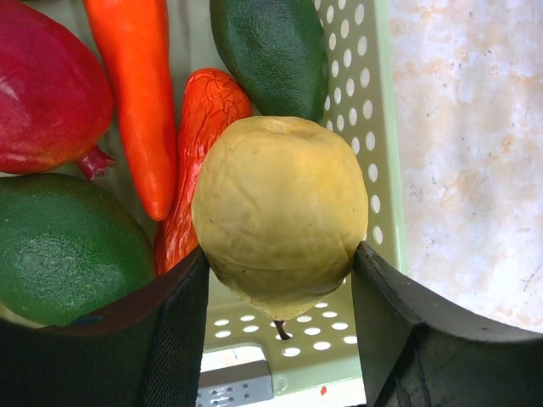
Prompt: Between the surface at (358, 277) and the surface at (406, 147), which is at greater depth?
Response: surface at (406, 147)

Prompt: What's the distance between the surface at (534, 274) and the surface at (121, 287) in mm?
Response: 327

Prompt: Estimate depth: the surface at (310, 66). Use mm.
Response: 193

